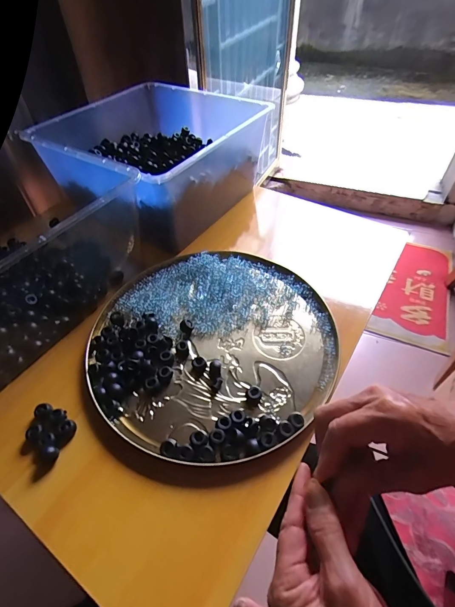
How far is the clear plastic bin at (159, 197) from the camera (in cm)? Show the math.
Opposite edges: (20, 138), (263, 138)
True size ≈ 43.0 cm
Size in pixels = 263 − 20 = 243 px
Focal length ≈ 330 px
Distance = focal length × true size ÷ size in pixels = 330 × 43.0 ÷ 243 = 58.4 cm
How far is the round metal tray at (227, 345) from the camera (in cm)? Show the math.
Opposite edges: (84, 358), (338, 358)
True size ≈ 31.4 cm
Size in pixels = 338 − 84 = 254 px
Distance = focal length × true size ÷ size in pixels = 330 × 31.4 ÷ 254 = 40.8 cm
